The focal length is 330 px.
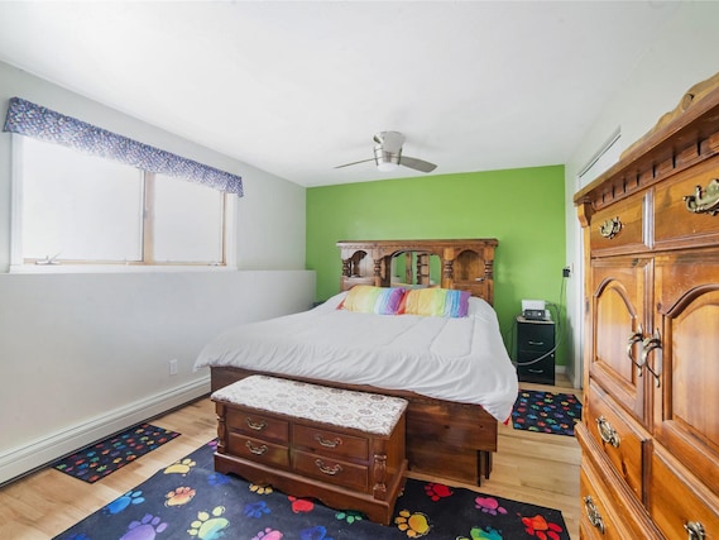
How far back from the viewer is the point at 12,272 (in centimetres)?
185

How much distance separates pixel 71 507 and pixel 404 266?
3.52m

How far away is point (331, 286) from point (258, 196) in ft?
5.18

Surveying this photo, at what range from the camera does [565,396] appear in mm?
3016

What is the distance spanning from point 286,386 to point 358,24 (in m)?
1.93

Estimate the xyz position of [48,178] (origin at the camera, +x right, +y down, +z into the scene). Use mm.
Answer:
(-2010, -588, 2065)

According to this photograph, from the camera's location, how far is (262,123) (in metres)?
2.63

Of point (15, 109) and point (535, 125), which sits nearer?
point (15, 109)

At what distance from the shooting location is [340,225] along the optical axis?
4595mm

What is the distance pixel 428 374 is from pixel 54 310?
227 centimetres

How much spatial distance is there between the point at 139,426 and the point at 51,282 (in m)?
1.18

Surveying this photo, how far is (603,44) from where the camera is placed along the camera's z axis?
1729 millimetres

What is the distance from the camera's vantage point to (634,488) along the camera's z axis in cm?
71

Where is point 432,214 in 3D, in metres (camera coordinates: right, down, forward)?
(0.90, -0.69, 4.15)

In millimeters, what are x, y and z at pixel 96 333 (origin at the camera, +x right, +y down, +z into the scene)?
(-1778, 426, 2171)

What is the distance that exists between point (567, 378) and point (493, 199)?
2079 millimetres

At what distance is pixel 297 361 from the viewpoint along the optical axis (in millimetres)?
2082

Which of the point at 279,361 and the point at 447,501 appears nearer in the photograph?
the point at 447,501

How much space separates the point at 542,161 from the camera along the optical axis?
3.59m

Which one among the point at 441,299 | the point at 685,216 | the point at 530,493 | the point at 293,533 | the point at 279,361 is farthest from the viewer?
the point at 441,299

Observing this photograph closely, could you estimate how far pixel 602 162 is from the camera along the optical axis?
2642mm

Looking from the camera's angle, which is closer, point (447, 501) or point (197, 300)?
point (447, 501)

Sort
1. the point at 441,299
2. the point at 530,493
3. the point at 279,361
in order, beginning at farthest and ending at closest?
the point at 441,299 → the point at 279,361 → the point at 530,493
